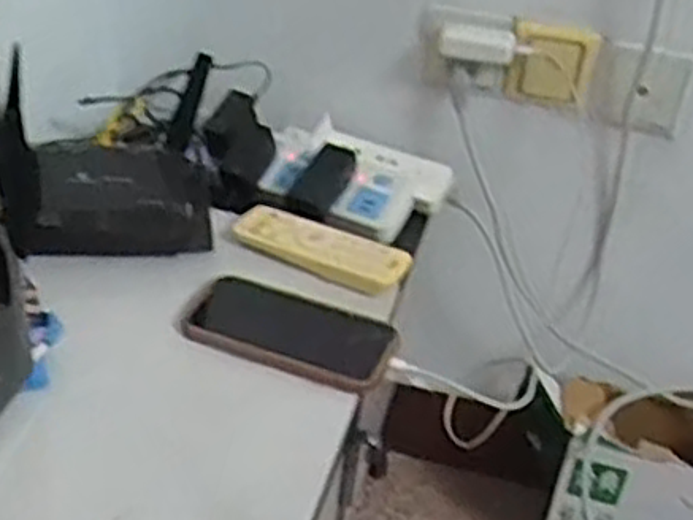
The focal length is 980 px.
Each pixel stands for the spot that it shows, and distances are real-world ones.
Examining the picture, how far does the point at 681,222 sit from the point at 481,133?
1.137 feet

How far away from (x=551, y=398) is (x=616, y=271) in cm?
38.6

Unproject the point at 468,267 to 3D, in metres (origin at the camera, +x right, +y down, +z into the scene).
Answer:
(0.127, 0.008, 1.020)

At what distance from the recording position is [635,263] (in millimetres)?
1344

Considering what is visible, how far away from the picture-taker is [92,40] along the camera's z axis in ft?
3.591

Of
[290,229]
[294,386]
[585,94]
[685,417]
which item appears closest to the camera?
[294,386]

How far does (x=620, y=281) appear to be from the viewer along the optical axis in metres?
1.419

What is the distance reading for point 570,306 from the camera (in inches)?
43.31

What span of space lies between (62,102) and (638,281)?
2.663ft

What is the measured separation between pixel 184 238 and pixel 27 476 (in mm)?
267

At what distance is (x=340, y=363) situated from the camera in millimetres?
752

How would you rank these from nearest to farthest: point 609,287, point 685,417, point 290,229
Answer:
1. point 290,229
2. point 685,417
3. point 609,287

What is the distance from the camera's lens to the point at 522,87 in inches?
38.86

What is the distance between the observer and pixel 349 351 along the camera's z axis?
29.78 inches

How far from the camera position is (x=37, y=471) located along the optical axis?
62.6 cm

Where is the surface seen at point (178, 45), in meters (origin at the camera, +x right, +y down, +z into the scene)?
(-0.198, -0.254, 1.164)

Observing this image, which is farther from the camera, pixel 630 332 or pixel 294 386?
pixel 630 332

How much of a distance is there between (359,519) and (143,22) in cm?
65.1

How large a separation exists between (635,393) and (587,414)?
9.0 cm

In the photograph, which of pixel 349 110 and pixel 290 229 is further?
pixel 349 110

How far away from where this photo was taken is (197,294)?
80.3 cm

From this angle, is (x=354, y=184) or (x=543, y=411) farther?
(x=543, y=411)

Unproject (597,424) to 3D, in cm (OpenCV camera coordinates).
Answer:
(26.3, 17.3, 102.7)
